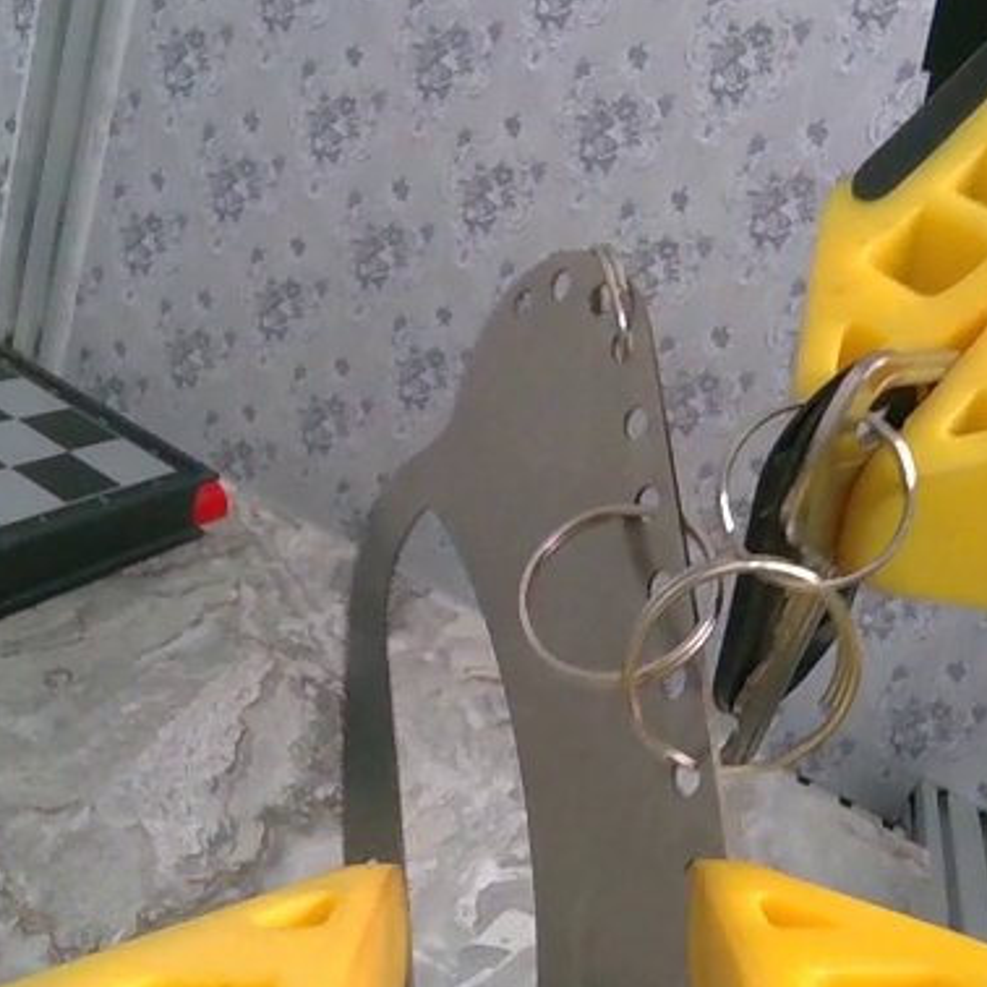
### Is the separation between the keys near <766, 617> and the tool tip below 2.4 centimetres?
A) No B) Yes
A)

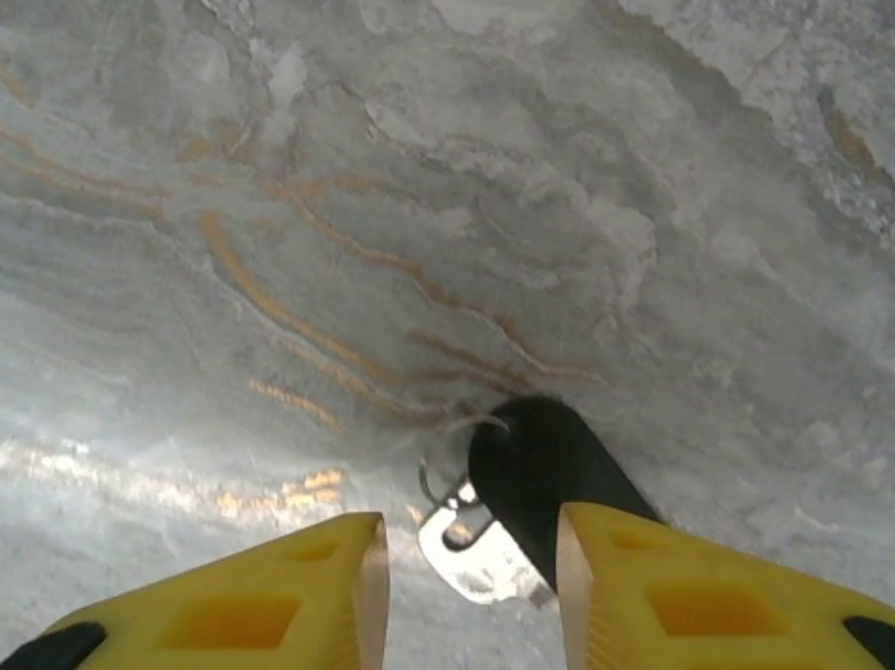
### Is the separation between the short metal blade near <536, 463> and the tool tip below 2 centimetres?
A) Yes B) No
B)

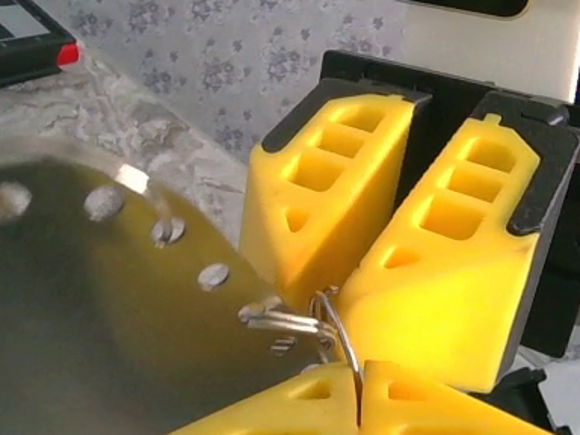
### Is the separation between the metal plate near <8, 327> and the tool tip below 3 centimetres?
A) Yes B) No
B)

